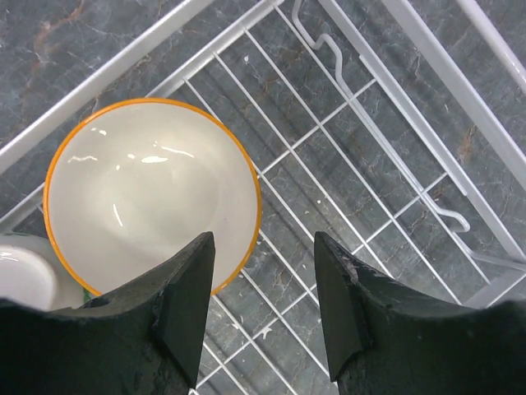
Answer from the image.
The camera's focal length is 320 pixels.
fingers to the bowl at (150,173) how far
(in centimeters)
8

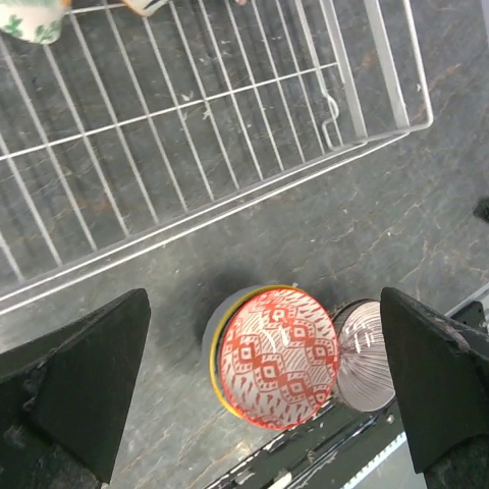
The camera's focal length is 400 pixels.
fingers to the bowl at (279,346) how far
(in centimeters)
25

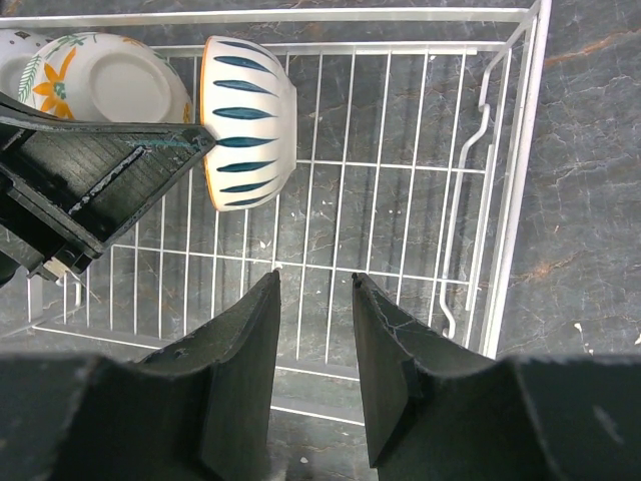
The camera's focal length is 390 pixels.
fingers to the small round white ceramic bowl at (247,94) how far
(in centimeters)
12

